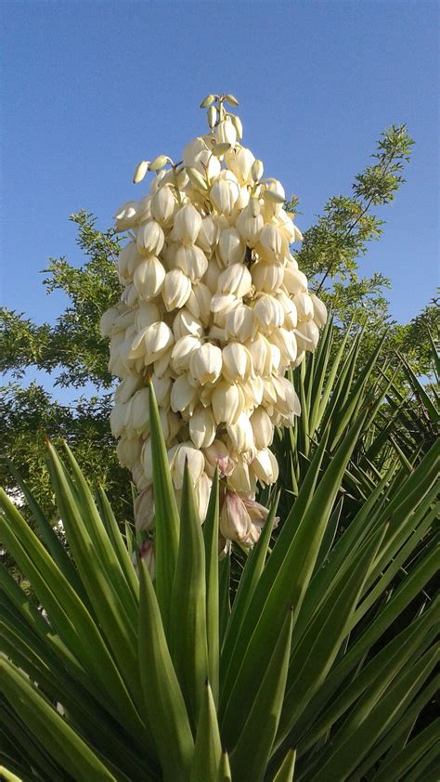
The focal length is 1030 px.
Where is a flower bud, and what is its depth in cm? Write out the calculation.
Location: (234, 518)
Edges: (229, 490), (238, 541)
Span in pixels = sqrt((238 - 229)**2 + (541 - 490)**2) = 52 px
Actual span ~ 5.8 cm
Distance = focal length * actual span / span in pixels = 1030 * 5.8 / 52 = 114.9 cm
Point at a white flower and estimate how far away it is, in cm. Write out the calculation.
Location: (183, 460)
Edges: (181, 488), (188, 442)
Span in pixels = sqrt((188 - 181)**2 + (488 - 442)**2) = 47 px
Actual span ~ 5.1 cm
Distance = focal length * actual span / span in pixels = 1030 * 5.1 / 47 = 111.8 cm
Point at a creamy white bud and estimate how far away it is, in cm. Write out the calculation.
Location: (138, 414)
Edges: (135, 436), (142, 388)
Span in pixels = sqrt((142 - 135)**2 + (436 - 388)**2) = 49 px
Actual span ~ 5.4 cm
Distance = focal length * actual span / span in pixels = 1030 * 5.4 / 49 = 113.5 cm
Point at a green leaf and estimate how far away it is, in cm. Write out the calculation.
Location: (190, 606)
Edges: (187, 463), (194, 729)
Span in pixels = sqrt((194 - 187)**2 + (729 - 463)**2) = 266 px
Actual span ~ 25.3 cm
Distance = focal length * actual span / span in pixels = 1030 * 25.3 / 266 = 98.0 cm
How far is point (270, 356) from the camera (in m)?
1.187
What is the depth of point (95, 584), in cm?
100.7
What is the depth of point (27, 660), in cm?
102.1
